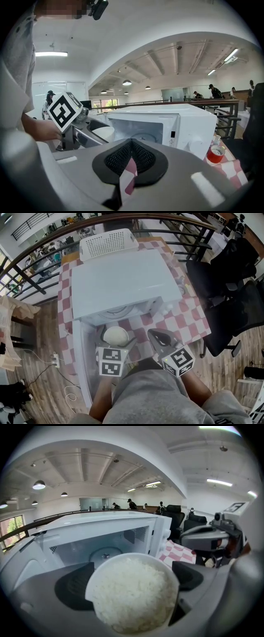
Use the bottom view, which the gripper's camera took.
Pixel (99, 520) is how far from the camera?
About 0.114 m.

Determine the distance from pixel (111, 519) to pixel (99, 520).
About 0.025 m.

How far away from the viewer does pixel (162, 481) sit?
About 3.159 m.

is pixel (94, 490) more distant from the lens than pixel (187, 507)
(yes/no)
Yes.

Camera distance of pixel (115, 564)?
About 0.077 m.

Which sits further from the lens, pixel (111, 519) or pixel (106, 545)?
Pixel (106, 545).

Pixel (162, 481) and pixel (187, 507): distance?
About 2.321 m.

